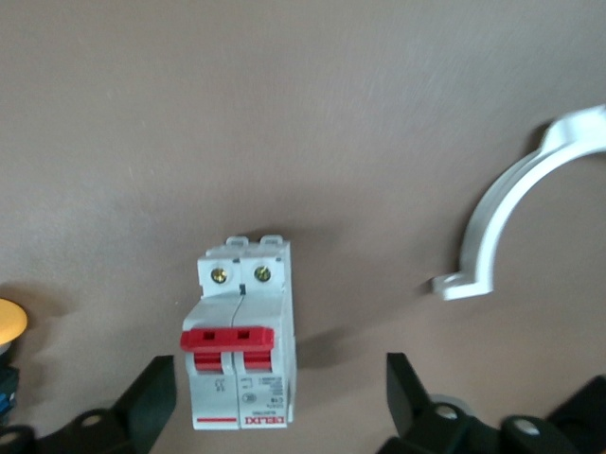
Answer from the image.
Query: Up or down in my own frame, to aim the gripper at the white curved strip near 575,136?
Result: up
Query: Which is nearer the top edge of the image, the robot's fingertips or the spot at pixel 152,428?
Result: the robot's fingertips
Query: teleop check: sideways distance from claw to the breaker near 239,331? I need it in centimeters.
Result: left: 1.2
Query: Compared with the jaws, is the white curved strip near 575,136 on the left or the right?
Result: right
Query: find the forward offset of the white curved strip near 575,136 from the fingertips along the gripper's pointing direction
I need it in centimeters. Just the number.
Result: 1.1
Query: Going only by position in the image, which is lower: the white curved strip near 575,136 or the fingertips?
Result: the fingertips
